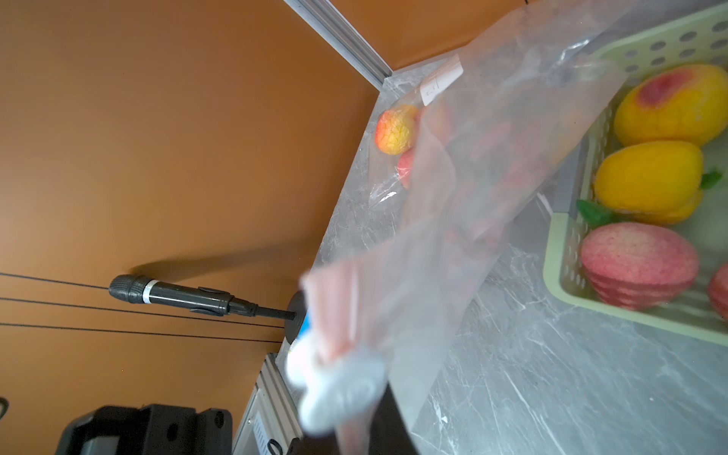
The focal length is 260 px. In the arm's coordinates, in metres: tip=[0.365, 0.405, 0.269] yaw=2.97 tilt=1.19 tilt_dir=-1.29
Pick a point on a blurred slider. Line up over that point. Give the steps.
Blurred slider: at (339, 378)
Spot straight below the gripper: (357, 368)
Gap right in the picture ≈ 0.011 m (measured parallel to the ground, though from here the point appears left of the landing spot)
Gap up in the picture ≈ -0.003 m
Picture right, in the arm's axes = (cos(yaw), sin(yaw)) = (cos(2.97), sin(2.97)) = (-0.985, 0.171)
Picture up, in the arm's axes = (-sin(yaw), cos(yaw)) = (-0.171, -0.985)
Move = gap right × picture right + gap up × picture up = 0.011 × (-0.985, 0.171) + (-0.003) × (-0.171, -0.985) = (-0.010, 0.005) m
New position = tip + move = (0.365, 0.405) + (-0.010, 0.005) = (0.355, 0.410) m
Distance to move = √((-0.010)² + 0.005²) = 0.011 m
Lined up before moving (within 0.02 m)? 0.011 < 0.02, so yes
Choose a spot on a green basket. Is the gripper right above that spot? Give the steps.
Green basket: at (568, 236)
Spot straight below the gripper: (357, 368)
Gap right in the picture ≈ 0.058 m
Gap up in the picture ≈ 0.091 m
Picture right, in the arm's axes = (cos(yaw), sin(yaw)) = (cos(2.97), sin(2.97)) = (-0.985, 0.171)
Picture up, in the arm's axes = (-sin(yaw), cos(yaw)) = (-0.171, -0.985)
Move = gap right × picture right + gap up × picture up = 0.058 × (-0.985, 0.171) + 0.091 × (-0.171, -0.985) = (-0.073, -0.080) m
New position = tip + move = (0.365, 0.405) + (-0.073, -0.080) = (0.292, 0.325) m
Distance to move = √((-0.073)² + (-0.080)²) = 0.108 m
Lined up (within 0.02 m)? 0.108 ≥ 0.02, so no
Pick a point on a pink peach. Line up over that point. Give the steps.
Pink peach: at (638, 268)
Spot straight below the gripper: (357, 368)
Gap right in the picture ≈ 0.086 m
Gap up in the picture ≈ 0.063 m
Picture right, in the arm's axes = (cos(yaw), sin(yaw)) = (cos(2.97), sin(2.97)) = (-0.985, 0.171)
Picture up, in the arm's axes = (-sin(yaw), cos(yaw)) = (-0.171, -0.985)
Move = gap right × picture right + gap up × picture up = 0.086 × (-0.985, 0.171) + 0.063 × (-0.171, -0.985) = (-0.095, -0.047) m
New position = tip + move = (0.365, 0.405) + (-0.095, -0.047) = (0.270, 0.358) m
Distance to move = √((-0.095)² + (-0.047)²) = 0.106 m
Lined up before moving (within 0.02 m)? 0.106 ≥ 0.02, so no
